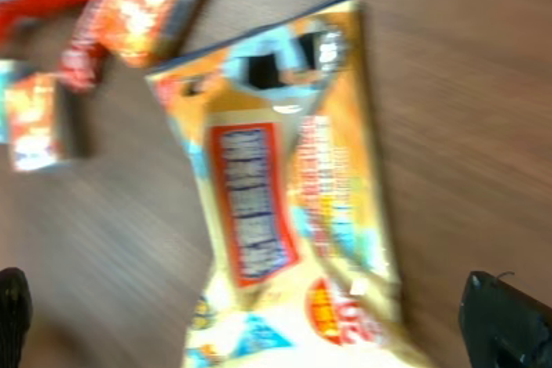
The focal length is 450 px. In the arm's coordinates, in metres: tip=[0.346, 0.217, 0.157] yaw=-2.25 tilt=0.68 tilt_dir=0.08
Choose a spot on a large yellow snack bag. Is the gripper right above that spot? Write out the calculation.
Large yellow snack bag: at (263, 96)
Spot straight below the gripper: (398, 206)
Gap right in the picture ~ -0.071 m
Gap up in the picture ~ 0.061 m
Picture right, in the arm's axes = (cos(yaw), sin(yaw)) = (cos(-2.25), sin(-2.25)) = (-0.628, -0.778)
Picture up, in the arm's axes = (-sin(yaw), cos(yaw)) = (0.778, -0.628)
Move = gap right * picture right + gap up * picture up = -0.071 * (-0.628, -0.778) + 0.061 * (0.778, -0.628) = (0.092, 0.017) m
Goal = tip + move = (0.346, 0.217) + (0.092, 0.017) = (0.438, 0.234) m
Distance to move = sqrt(0.092**2 + 0.017**2) = 0.094 m
Lined up (within 0.02 m)? 0.094 >= 0.02, so no
